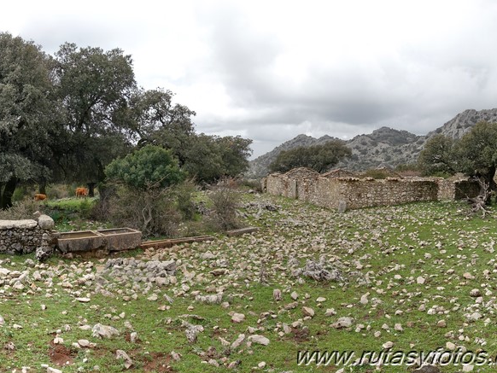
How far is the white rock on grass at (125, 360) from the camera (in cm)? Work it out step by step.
Edges: (116, 350), (131, 367)
Physical size: about 37.0 cm
Size in the image = sqrt((131 - 116)^2 + (367 - 350)^2) = 23 px
Focal length: about 410 px
Depth = focal length * physical size / size in the image = 410 * 37.0 / 23 = 659.6 cm
